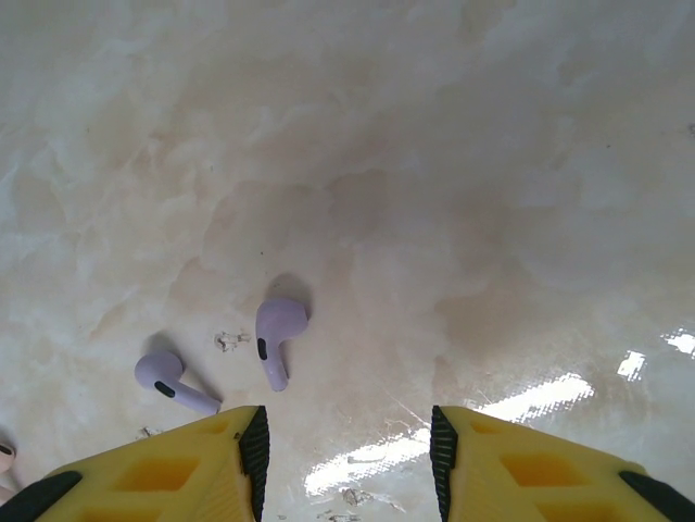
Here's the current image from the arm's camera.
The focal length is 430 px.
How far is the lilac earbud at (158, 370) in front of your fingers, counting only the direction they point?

4.8 cm

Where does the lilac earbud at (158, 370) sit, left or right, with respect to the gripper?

Left

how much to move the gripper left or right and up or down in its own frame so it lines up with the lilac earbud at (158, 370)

6.6 cm left and 2.4 cm down

